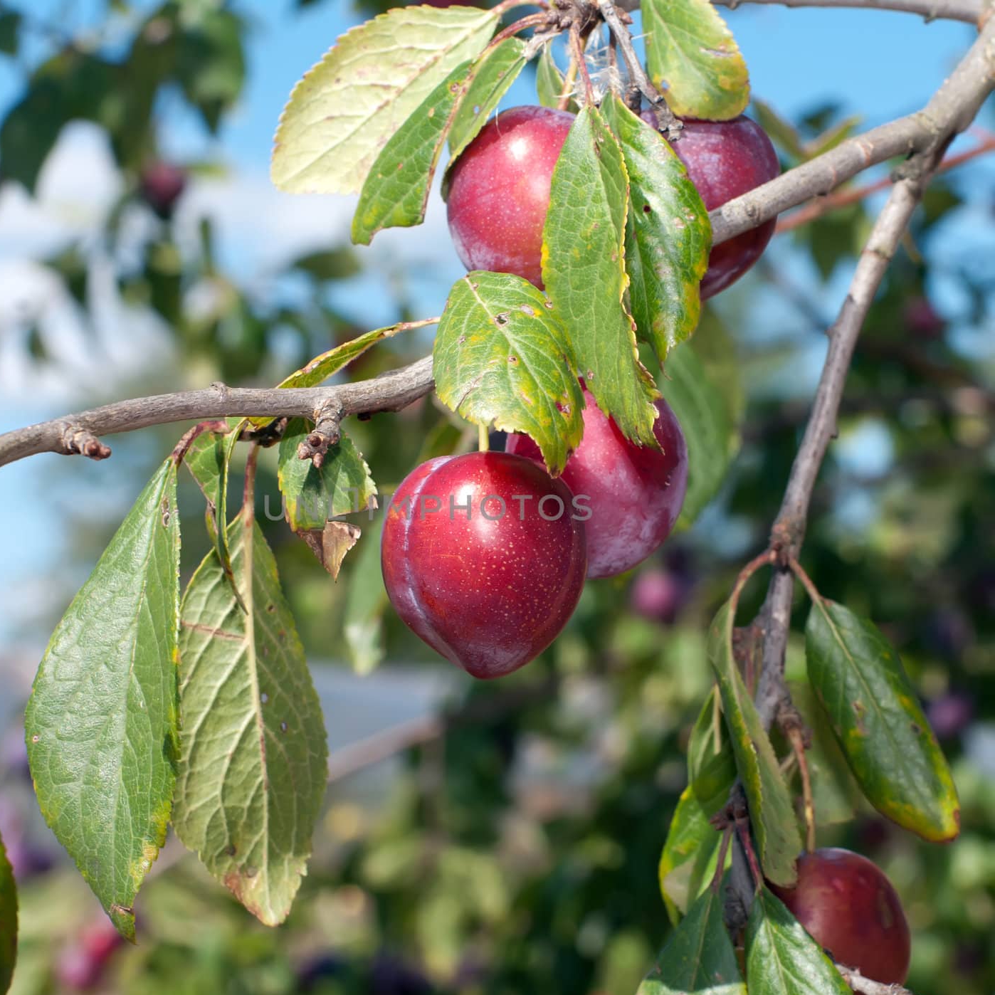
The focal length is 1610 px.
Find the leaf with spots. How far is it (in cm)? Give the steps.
Pixel: (115, 706)
Opposite edges: (115, 925), (169, 460)
Size in pixels = sqrt((169 - 115)^2 + (925 - 460)^2) = 468 px
True size: about 8.7 cm
Depth = focal length * true size / size in pixels = 1610 * 8.7 / 468 = 29.9 cm
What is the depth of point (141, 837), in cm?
29.4
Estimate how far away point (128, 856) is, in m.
0.293
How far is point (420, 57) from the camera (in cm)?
36.2
